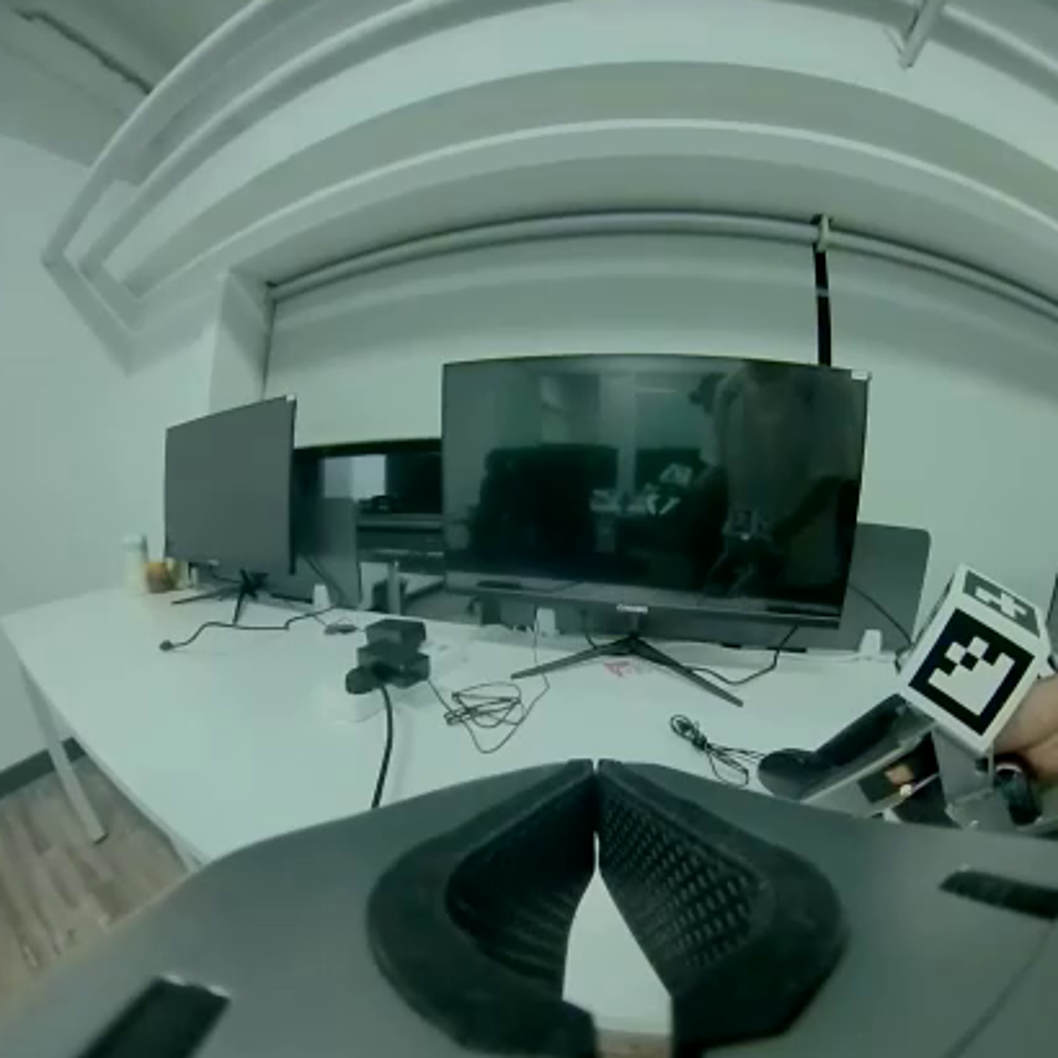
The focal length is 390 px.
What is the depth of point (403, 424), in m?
1.035
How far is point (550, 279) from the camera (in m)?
0.900
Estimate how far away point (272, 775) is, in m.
0.305
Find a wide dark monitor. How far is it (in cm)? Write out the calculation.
Pixel: (602, 481)
Edge pixels: (637, 609), (658, 357)
Size in the image = √((658 - 637)² + (609 - 357)²) = 253 px
Physical size ≈ 35.9 cm
Distance from the camera = focal length × physical size / size in the image = 390 × 35.9 / 253 = 55.3 cm
